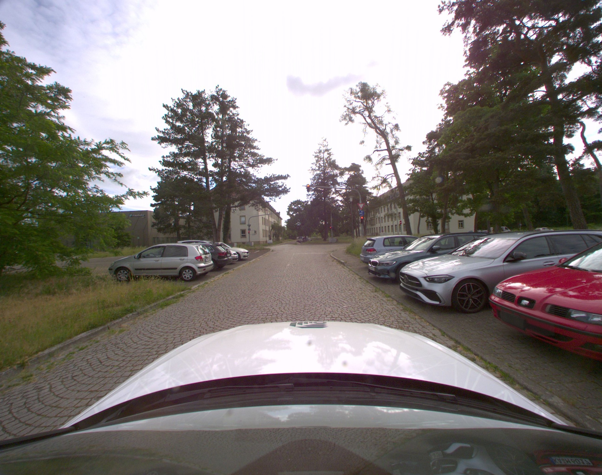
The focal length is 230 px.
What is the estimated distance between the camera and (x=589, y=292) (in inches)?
99.0

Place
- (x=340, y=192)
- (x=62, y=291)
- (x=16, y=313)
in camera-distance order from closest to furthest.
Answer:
1. (x=16, y=313)
2. (x=62, y=291)
3. (x=340, y=192)

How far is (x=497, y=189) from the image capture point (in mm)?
9843

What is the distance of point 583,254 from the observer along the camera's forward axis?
11.4 feet

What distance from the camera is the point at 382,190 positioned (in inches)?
1181

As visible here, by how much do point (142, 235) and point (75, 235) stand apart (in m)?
56.8

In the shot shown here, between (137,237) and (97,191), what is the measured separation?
4757 centimetres

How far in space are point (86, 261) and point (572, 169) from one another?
21.7 meters

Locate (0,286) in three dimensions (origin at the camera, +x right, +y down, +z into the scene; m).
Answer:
(-9.33, 1.53, 6.91)

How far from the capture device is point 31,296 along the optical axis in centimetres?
653

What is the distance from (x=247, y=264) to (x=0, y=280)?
9964mm

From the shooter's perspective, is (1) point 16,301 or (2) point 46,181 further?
(2) point 46,181

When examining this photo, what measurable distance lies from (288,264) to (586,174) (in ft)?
47.8

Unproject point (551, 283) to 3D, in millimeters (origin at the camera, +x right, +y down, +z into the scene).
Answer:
(3187, 609, 2914)

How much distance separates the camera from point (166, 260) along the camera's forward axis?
8827mm

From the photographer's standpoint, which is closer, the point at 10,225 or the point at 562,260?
the point at 562,260

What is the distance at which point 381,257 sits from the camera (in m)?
7.44

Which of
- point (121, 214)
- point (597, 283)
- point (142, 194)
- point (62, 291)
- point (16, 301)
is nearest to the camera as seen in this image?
point (597, 283)

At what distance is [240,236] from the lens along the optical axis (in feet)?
189

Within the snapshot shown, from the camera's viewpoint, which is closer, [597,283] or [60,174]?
[597,283]

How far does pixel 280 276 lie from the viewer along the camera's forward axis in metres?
9.28

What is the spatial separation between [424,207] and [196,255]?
3177 cm

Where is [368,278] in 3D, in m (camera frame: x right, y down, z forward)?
(2.28, 1.51, 8.12)
